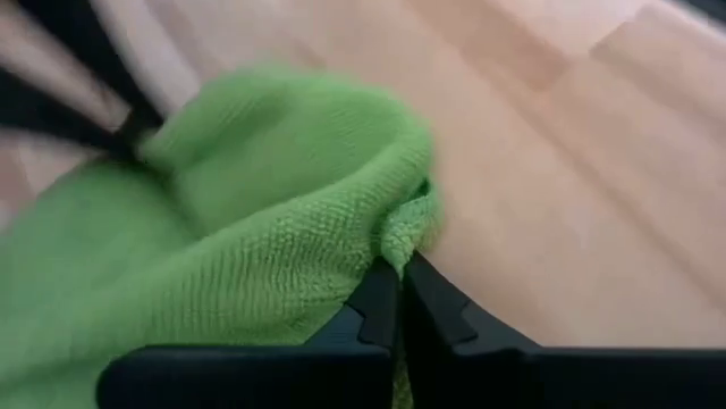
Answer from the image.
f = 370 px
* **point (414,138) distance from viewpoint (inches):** 4.3
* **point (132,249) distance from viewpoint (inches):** 4.8
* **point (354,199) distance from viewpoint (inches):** 4.1
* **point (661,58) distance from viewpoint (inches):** 4.2
